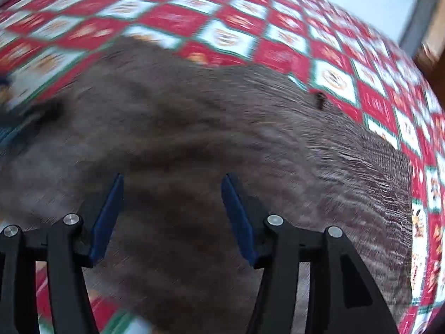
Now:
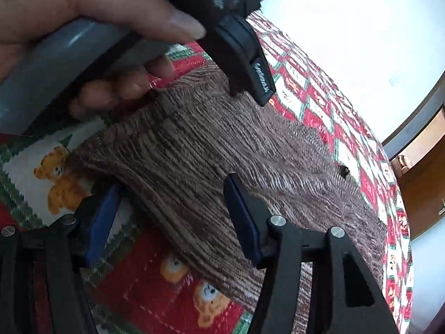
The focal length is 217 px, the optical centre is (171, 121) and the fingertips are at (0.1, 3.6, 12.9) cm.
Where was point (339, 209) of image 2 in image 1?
[303, 160]
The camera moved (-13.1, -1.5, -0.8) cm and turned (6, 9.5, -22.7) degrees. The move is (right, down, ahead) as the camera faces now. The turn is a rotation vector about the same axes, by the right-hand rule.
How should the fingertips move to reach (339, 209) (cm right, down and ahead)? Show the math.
Same point in image 1: (303, 160)
Lens distortion: too large to triangulate
Depth ≈ 17.6 cm
Right of the camera ≈ 19.1 cm
Down from the camera ≈ 10.0 cm
From the fingertips = (right, down, depth) - fingertips = (19.1, 10.0, 17.6) - (0.1, 3.6, 12.9) = (19.0, 6.4, 4.7) cm
If I closed now, would that point be between the fingertips? no
